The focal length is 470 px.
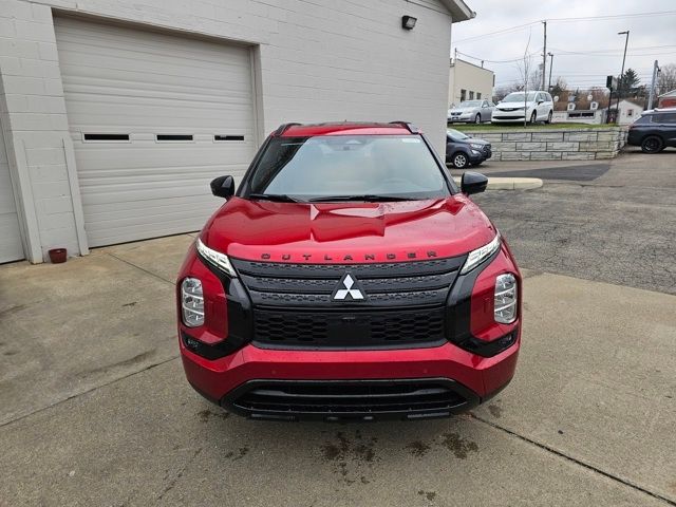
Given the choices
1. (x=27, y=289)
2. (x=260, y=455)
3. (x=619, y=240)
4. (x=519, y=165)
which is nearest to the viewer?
(x=260, y=455)

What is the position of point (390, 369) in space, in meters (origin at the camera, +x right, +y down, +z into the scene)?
(0.23, 0.51, 2.08)

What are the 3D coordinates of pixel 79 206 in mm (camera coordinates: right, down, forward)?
(-3464, -631, 6340)

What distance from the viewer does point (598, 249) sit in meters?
6.29

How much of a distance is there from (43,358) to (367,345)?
9.11 feet

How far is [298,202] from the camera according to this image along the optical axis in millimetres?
3062

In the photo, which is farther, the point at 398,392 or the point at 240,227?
the point at 240,227

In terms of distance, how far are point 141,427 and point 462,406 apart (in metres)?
1.82

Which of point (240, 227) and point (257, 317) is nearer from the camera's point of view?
point (257, 317)

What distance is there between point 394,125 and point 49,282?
4199 millimetres

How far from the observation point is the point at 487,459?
242cm

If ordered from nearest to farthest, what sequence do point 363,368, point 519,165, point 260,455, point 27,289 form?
1. point 363,368
2. point 260,455
3. point 27,289
4. point 519,165

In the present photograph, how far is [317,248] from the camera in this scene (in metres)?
2.23

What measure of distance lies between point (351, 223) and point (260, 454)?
51.8 inches

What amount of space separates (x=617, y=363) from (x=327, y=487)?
7.66 ft

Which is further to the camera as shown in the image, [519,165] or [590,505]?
[519,165]

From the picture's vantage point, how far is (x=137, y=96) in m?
6.89

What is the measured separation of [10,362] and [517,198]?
31.2 ft

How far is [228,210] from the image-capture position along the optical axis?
9.73ft

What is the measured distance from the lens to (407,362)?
2084mm

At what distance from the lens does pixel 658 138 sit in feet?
60.2

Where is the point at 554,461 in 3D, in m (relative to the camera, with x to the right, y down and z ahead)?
(1.10, 1.05, 2.40)

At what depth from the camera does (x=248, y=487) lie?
89.0 inches
